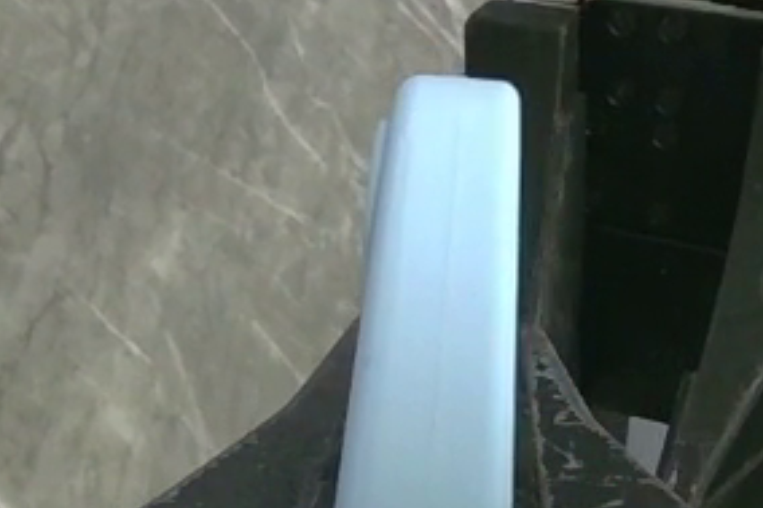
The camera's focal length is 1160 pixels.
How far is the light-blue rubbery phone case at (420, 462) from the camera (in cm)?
8.2
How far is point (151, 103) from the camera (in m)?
0.48
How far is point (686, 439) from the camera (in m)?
0.20
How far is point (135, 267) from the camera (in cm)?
44.1
